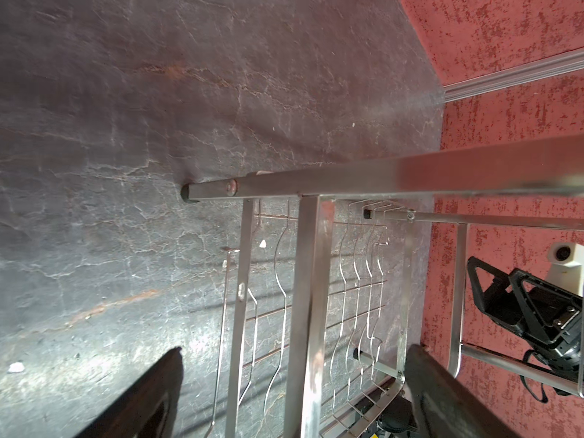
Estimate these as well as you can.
<question>What's the fingertip-to-target distance if the target is the frame bar @ (315, 222)? (in cm) Just the number.</question>
<answer>5.3</answer>
